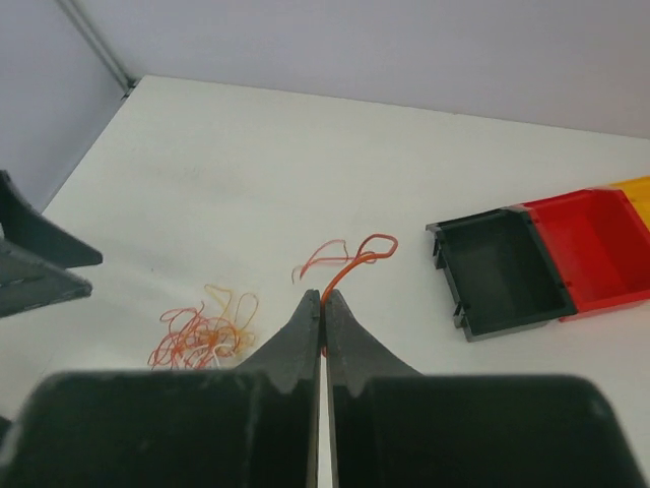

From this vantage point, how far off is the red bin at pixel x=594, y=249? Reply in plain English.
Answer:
Measured from the camera, the red bin at pixel x=594, y=249 is 53.9cm away.
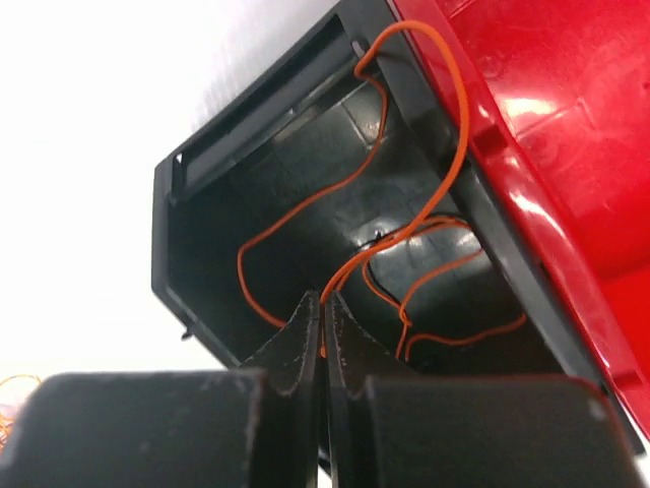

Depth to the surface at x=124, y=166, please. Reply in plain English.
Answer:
The distance from the camera to the surface at x=124, y=166 is 22.1cm.
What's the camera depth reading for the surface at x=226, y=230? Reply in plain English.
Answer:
The surface at x=226, y=230 appears at a camera distance of 18.9cm.
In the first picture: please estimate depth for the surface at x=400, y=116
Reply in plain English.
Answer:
The camera sees the surface at x=400, y=116 at a depth of 71.5cm.
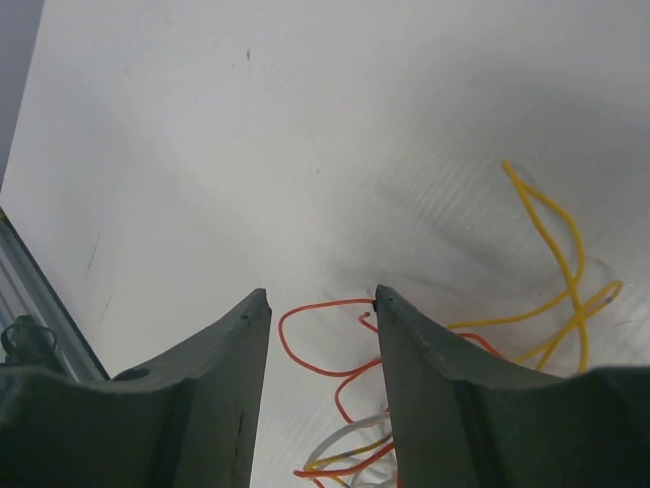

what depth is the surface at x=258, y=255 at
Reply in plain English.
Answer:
In this image, the depth of the surface at x=258, y=255 is roughly 23.0cm.
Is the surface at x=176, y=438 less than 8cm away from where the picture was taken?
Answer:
Yes
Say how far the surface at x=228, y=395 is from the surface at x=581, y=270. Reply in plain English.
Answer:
The vector from the surface at x=228, y=395 to the surface at x=581, y=270 has a length of 13.1cm.
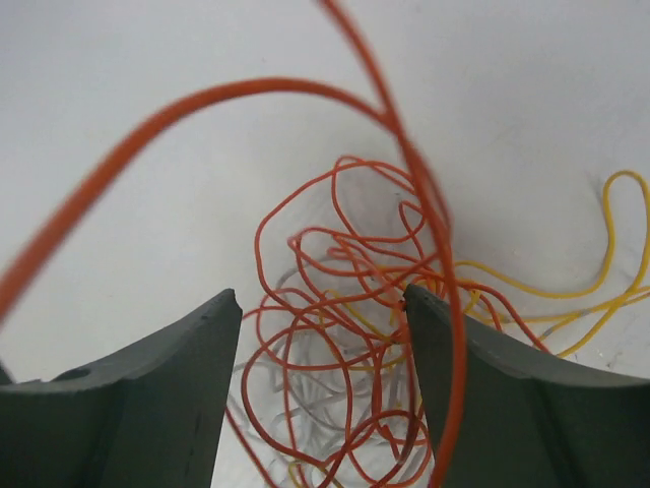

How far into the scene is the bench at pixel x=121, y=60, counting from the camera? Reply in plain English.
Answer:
The z-distance from the camera to the bench at pixel x=121, y=60 is 23.6cm.
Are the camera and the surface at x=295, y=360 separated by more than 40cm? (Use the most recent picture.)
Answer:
No
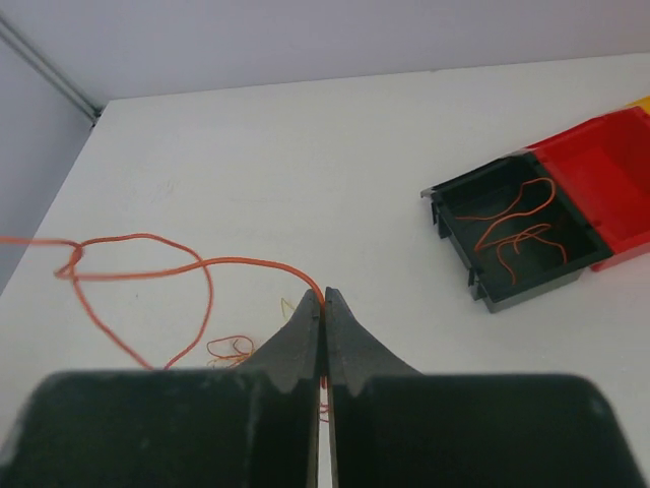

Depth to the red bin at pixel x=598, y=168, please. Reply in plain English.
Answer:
From the viewpoint of this photo, the red bin at pixel x=598, y=168 is 47.9cm away.
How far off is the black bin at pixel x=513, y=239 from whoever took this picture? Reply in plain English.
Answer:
The depth of the black bin at pixel x=513, y=239 is 47.1cm.
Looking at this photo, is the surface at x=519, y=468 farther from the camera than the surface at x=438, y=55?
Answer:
No
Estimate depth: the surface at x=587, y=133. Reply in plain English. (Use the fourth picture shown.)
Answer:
Relative to the camera, the surface at x=587, y=133 sits at a depth of 17.3cm.
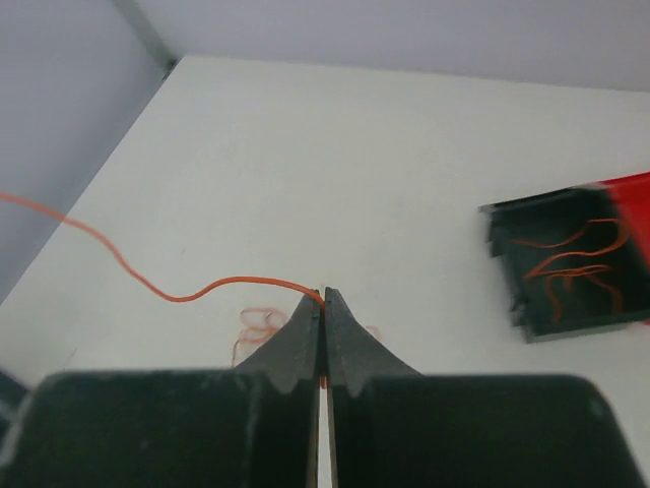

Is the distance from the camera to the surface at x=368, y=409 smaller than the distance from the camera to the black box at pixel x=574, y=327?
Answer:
Yes
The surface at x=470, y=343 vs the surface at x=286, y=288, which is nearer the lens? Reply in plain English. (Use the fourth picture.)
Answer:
From the camera's viewpoint, the closer of the surface at x=470, y=343 and the surface at x=286, y=288 is the surface at x=470, y=343.
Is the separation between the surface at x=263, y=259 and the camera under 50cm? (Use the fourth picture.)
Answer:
Yes
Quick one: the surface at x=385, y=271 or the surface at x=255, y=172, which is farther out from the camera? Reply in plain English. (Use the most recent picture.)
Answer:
Comparing the surface at x=255, y=172 with the surface at x=385, y=271, the object at greater depth is the surface at x=255, y=172.
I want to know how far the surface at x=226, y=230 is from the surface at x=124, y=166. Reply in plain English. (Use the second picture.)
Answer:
A string stretched from the surface at x=226, y=230 to the surface at x=124, y=166 would measure 8.2cm.
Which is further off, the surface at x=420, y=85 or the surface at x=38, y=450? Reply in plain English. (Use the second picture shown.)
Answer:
Between the surface at x=420, y=85 and the surface at x=38, y=450, the greater distance from the camera belongs to the surface at x=420, y=85.
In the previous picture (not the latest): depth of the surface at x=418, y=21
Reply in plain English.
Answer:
The estimated depth of the surface at x=418, y=21 from the camera is 56.9cm.
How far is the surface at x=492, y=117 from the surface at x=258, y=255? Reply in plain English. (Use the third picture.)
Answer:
The direct distance between the surface at x=492, y=117 and the surface at x=258, y=255 works out to 14.0cm.
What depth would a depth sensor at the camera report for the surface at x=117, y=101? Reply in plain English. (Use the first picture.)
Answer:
The surface at x=117, y=101 lies at roughly 93.9cm from the camera.
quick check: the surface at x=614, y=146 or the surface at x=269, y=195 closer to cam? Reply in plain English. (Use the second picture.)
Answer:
Of the surface at x=614, y=146 and the surface at x=269, y=195, the camera is closer to the surface at x=614, y=146.
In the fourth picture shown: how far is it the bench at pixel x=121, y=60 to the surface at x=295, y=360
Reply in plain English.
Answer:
In the real scene, the bench at pixel x=121, y=60 and the surface at x=295, y=360 are separated by 20.3cm, point to point.
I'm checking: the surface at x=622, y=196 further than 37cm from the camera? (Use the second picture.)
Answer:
No
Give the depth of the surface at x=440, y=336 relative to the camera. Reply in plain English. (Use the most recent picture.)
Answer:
The surface at x=440, y=336 lies at roughly 46.7cm from the camera.
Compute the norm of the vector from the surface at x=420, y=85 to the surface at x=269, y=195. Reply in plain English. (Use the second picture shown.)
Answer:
distance from the surface at x=420, y=85 to the surface at x=269, y=195 is roughly 11.7cm
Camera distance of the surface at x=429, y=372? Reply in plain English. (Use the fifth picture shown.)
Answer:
From where the picture was taken, the surface at x=429, y=372 is about 43.4cm away.
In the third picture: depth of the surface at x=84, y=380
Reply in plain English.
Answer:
From where the picture was taken, the surface at x=84, y=380 is about 33.8cm away.
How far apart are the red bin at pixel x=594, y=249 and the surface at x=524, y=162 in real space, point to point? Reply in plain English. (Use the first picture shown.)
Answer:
The segment joining the red bin at pixel x=594, y=249 and the surface at x=524, y=162 has a length of 17.3cm.
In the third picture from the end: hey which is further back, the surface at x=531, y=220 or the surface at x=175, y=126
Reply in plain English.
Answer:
As for the surface at x=531, y=220 and the surface at x=175, y=126, the farther away is the surface at x=175, y=126.
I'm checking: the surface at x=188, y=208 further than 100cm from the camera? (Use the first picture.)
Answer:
No
